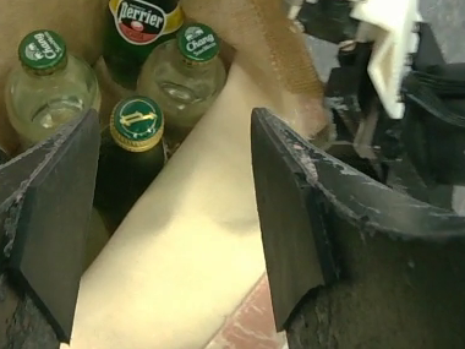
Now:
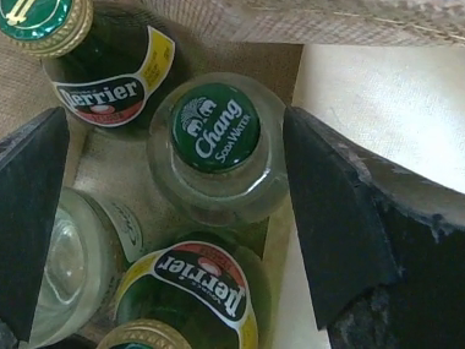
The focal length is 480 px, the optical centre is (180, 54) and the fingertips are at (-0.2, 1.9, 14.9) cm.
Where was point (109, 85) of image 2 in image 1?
[152, 10]
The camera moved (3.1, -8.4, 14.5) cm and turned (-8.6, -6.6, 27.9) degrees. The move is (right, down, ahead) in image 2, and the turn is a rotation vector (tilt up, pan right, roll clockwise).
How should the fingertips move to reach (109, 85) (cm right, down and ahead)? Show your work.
In image 1: (152, 10)
Lens distortion: small
Without the rotation = (152, 10) rotated by (8.6, 6.6, -27.9) degrees = (170, -56)
Disparity in y = -56 - 85 = -141 px
Pixels from centre = -56 - 54 = -110 px
Depth = (focal length · move down - pixels from centre · move ahead) / disparity = (480 · (-8.4) - (-110) · 14.5) / (-141) = (-4032 - (-1595)) / (-141) = -2437 / (-141) = 17.3 cm
Right of the camera = (x - centre x) · depth / focal length = (109 - 180) · 17.3 / 480 = -2.6 cm
Down from the camera = (y - centre y) · depth / focal length = (85 - 54) · 17.3 / 480 = 1.1 cm
Offset = (right, down, depth) - fingertips = (-2.6, 1.1, 17.3) - (-0.2, 1.9, 14.9) = (-2.4, -0.8, 2.4) cm
Would closing now pinch that exact spot? no
